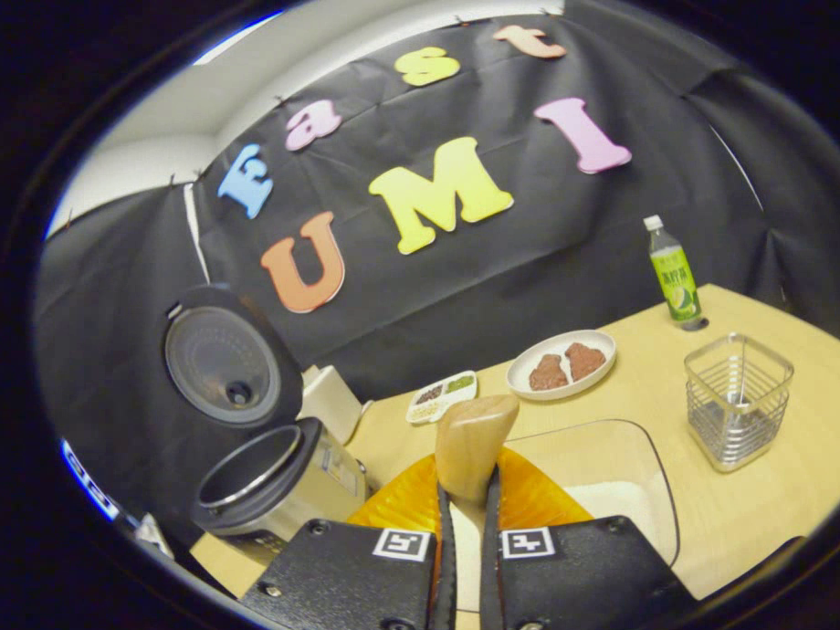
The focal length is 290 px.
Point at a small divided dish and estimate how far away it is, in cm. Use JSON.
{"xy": [440, 397], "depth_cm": 58.9}
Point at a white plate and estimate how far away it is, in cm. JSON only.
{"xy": [561, 364], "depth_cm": 51.3}
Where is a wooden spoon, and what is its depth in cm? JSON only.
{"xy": [473, 443], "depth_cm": 8.9}
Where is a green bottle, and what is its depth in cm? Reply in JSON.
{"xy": [672, 273], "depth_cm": 37.3}
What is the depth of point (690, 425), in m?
0.23
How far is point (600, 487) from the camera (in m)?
0.22
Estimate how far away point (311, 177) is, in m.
0.70
